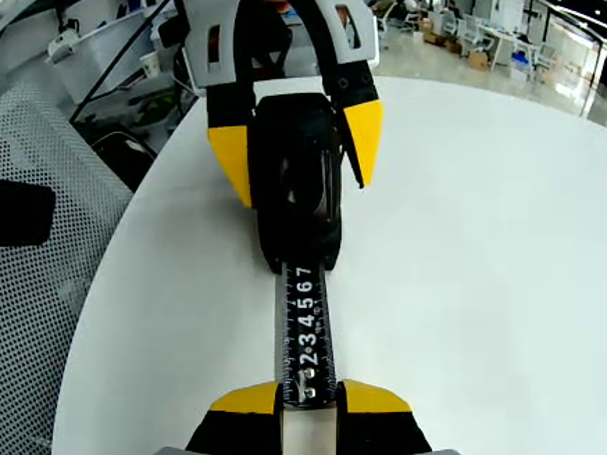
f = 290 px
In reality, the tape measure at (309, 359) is 22 millimeters wide.
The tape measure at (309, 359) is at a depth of 124 millimeters.
